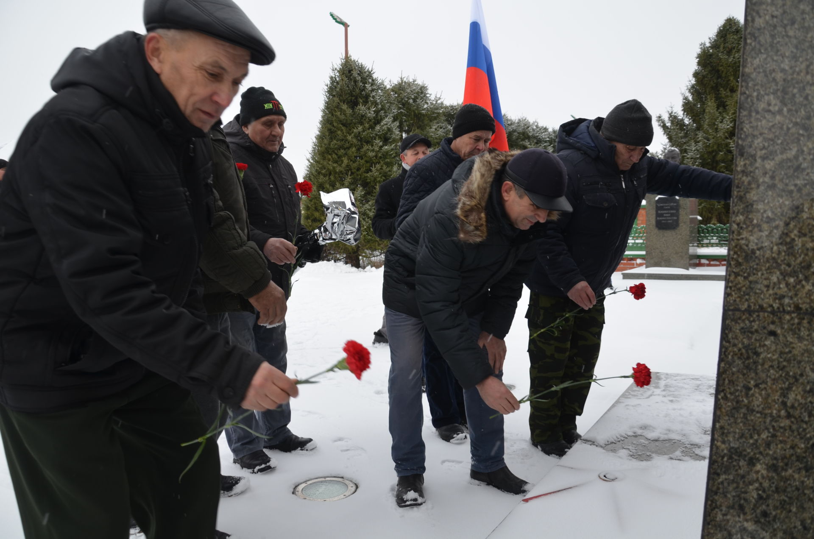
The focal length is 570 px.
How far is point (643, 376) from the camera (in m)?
2.482
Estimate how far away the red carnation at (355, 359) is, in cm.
146.9
